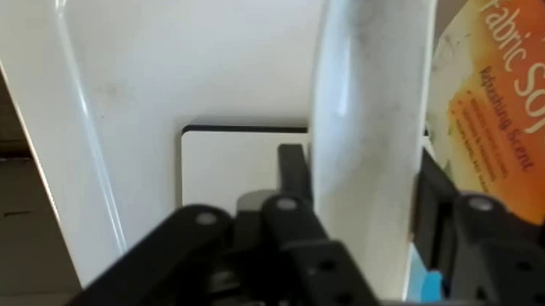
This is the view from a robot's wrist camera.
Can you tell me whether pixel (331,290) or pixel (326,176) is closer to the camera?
Pixel (331,290)
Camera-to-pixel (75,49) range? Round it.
11 inches
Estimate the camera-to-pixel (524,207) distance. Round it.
8 inches
